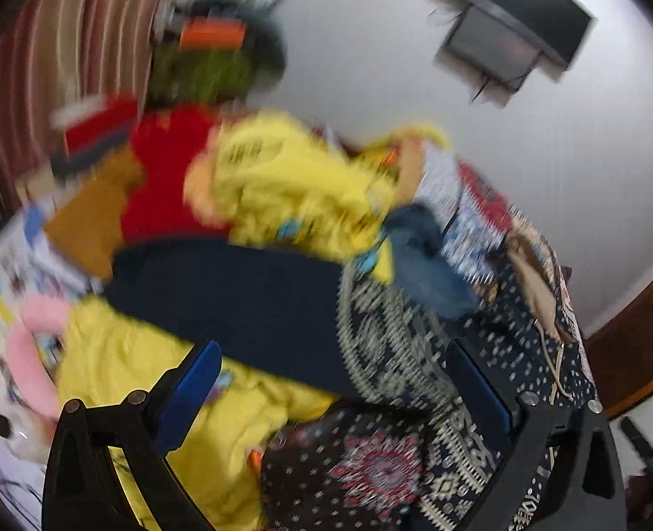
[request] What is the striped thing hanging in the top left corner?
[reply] It looks like a curtain with vertical stripes.
[request] Tell me the distance from the viewpoint to the red garment at (166, 174). (in meters)
[reply] 0.275
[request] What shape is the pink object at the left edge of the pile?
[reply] Curved, like a ring or arch
[request] From the camera, how far is the point at (425, 184) in meters?
[reply] 0.432
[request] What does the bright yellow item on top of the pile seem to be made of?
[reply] It seems to be made of soft fabric.
[request] What is the distance between the camera and the yellow cloth at (122, 354) in meters?
[reply] 0.175
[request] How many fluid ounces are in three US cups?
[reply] Three US cups hold 24 US fluid ounces.
